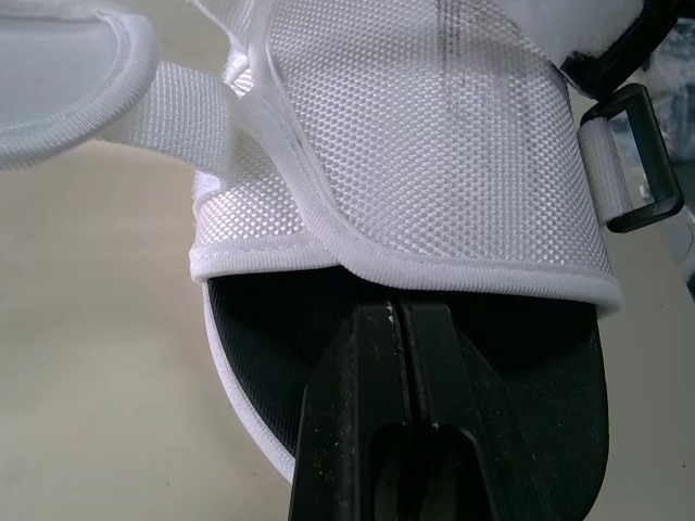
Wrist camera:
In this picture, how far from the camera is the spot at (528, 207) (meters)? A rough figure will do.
0.09
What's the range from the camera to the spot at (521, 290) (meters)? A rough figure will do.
0.09
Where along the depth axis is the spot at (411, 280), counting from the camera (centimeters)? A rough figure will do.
8
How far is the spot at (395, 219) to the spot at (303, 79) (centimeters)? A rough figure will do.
4
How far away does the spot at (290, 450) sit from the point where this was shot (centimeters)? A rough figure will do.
9
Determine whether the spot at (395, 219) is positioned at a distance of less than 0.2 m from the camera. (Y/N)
Y
